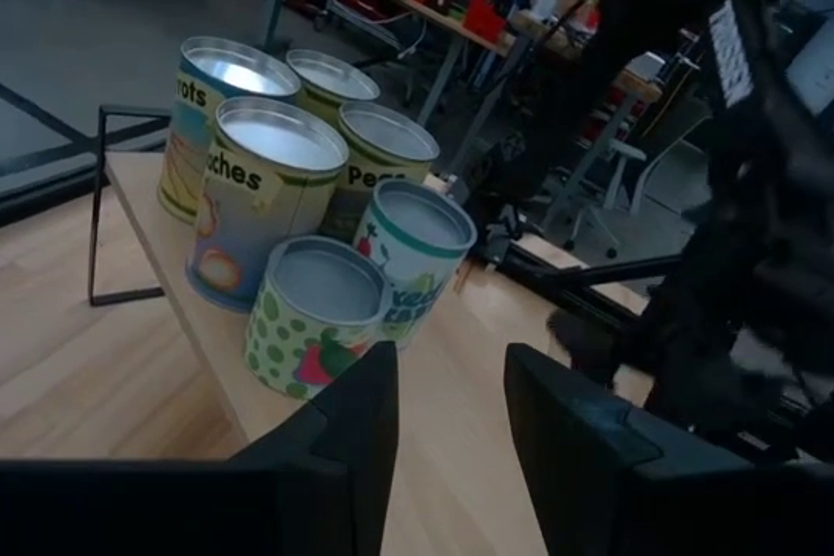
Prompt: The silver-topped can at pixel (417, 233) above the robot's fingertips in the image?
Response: Yes.

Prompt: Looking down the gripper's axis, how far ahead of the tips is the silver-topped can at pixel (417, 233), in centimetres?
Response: Along where the gripper points, the separation between its tips and the silver-topped can at pixel (417, 233) is 16.6 cm.

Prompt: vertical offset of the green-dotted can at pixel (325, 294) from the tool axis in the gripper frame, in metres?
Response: For the arm to point straight at the green-dotted can at pixel (325, 294), its up/down shift in the gripper's frame is 0.033 m down.

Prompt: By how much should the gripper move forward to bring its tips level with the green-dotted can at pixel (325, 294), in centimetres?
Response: In the pointing direction, the distance still to close between the jaws and the green-dotted can at pixel (325, 294) is 13.0 cm.

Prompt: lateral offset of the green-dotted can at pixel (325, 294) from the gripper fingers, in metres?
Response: The arm's lateral step to align the jaws with the green-dotted can at pixel (325, 294) is 0.053 m to the left.

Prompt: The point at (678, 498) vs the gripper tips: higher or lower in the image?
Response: The point at (678, 498) is lower in the image.

